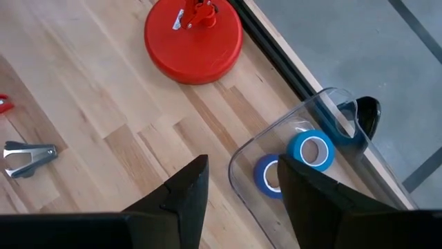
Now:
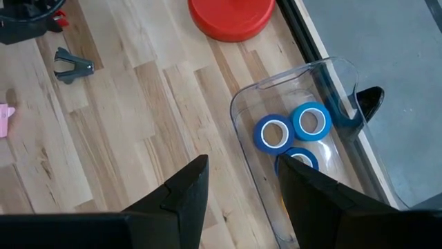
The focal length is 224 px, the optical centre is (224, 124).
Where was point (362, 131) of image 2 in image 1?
[368, 148]
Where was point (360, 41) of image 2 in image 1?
[323, 29]
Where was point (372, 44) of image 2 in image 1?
[334, 30]
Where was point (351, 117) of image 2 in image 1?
[351, 136]
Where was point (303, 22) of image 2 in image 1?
[278, 45]
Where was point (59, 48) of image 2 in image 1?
[7, 142]
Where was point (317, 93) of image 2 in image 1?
[311, 118]
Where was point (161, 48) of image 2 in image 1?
[130, 108]
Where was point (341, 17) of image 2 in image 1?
[299, 10]
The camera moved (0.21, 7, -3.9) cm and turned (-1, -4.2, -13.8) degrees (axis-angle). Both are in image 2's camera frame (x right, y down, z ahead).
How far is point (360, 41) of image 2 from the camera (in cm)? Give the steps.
Match in image 1: (323, 29)
Lens distortion: small
With the camera's turn undone = (323, 29) rotated by (1, 4.2, 13.8) degrees = (366, 50)
Disparity in y = 50 − 41 = 9 px, too small to triangulate
Depth ≈ 130.3 cm
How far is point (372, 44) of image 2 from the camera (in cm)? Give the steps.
Match in image 1: (334, 30)
Lens distortion: small
With the camera's turn undone = (334, 30) rotated by (1, 4.2, 13.8) degrees = (377, 54)
Disparity in y = 54 − 44 = 10 px
Pixels from centre = 54 − 124 = -70 px
Depth = (focal length × move down − pixels from centre × move ahead) ÷ disparity = (224 × 7 − (-70) × (-3.9)) ÷ 10 = (1568 − 273) ÷ 10 = 1295 ÷ 10 = 129.5 cm
